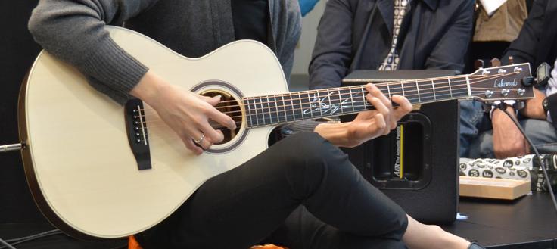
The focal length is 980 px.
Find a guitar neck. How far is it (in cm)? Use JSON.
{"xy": [347, 100], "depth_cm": 199.7}
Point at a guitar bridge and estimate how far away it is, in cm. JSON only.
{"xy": [138, 132], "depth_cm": 188.1}
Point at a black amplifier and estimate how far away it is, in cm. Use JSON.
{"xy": [413, 154], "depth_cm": 239.8}
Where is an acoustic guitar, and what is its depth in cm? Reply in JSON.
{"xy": [147, 155], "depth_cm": 188.2}
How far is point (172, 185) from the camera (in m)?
1.895
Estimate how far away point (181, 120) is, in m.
1.861
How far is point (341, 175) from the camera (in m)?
1.807
